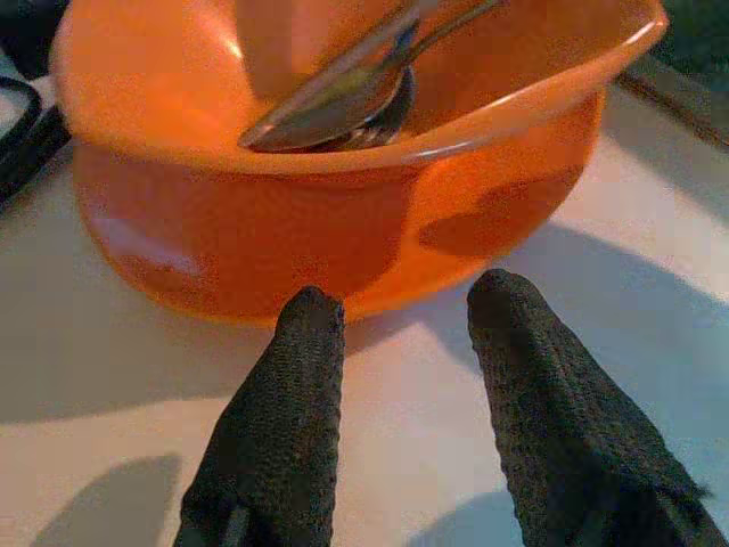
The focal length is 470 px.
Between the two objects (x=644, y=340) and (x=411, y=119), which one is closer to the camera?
(x=644, y=340)

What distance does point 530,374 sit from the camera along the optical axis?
7.0cm

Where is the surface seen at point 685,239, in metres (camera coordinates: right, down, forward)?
(0.117, -0.014, 0.168)

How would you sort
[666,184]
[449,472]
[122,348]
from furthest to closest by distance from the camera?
[666,184], [122,348], [449,472]

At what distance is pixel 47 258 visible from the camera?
173 mm

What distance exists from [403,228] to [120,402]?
0.109 meters

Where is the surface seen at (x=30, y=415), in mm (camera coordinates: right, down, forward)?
(-103, 42, 140)

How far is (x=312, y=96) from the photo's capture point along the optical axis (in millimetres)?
180

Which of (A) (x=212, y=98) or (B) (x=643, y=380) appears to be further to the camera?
(A) (x=212, y=98)

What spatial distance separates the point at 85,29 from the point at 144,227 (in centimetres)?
6.7

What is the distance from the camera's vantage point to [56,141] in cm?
20.8

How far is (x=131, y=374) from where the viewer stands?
0.145 meters

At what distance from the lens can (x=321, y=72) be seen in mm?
188

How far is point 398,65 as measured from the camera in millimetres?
178

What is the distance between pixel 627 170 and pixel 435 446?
14.0cm

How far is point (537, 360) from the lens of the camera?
2.76 inches

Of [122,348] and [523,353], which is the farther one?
[122,348]

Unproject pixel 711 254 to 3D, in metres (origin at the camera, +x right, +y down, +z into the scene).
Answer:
(0.124, -0.008, 0.165)

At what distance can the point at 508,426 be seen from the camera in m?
0.077

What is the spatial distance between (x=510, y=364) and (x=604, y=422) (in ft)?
0.061

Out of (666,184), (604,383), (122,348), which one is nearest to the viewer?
(604,383)

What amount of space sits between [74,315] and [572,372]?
16.0cm

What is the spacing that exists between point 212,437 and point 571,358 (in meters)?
0.054
